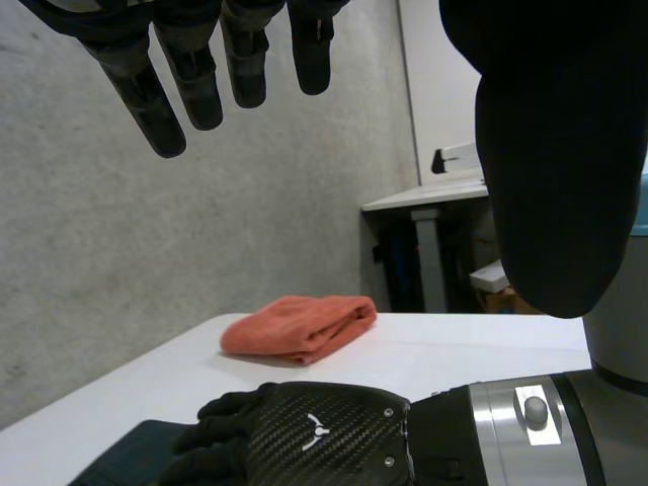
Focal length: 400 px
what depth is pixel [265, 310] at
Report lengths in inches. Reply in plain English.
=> Pixel [265, 310] has a depth from the camera of 29.5 in.
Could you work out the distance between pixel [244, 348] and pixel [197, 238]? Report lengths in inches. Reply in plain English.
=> A straight line from pixel [244, 348] to pixel [197, 238] would be 15.1 in long.
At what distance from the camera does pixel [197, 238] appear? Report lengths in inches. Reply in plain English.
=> Along the camera's viewing axis, pixel [197, 238] is 37.2 in out.
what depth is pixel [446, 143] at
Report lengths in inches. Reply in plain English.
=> The depth of pixel [446, 143] is 96.2 in.
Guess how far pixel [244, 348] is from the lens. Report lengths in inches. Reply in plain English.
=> The distance from the camera to pixel [244, 348] is 25.9 in.
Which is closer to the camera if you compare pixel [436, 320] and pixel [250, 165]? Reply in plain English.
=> Between pixel [250, 165] and pixel [436, 320], the nearer to the camera turns out to be pixel [436, 320].
